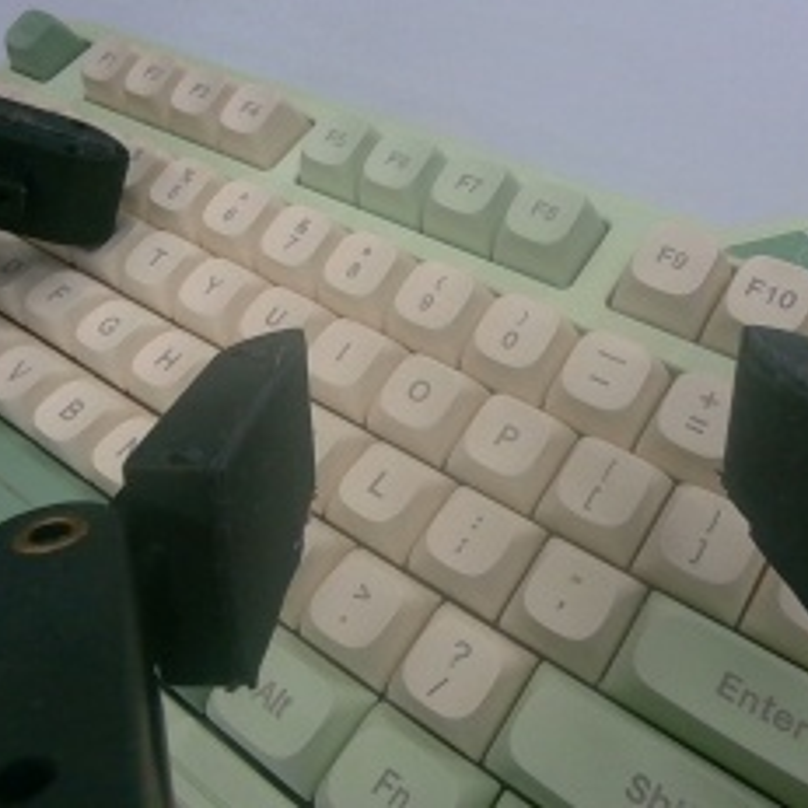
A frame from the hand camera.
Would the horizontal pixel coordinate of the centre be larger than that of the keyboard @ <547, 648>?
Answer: no
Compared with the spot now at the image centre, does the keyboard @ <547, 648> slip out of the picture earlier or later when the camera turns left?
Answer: earlier
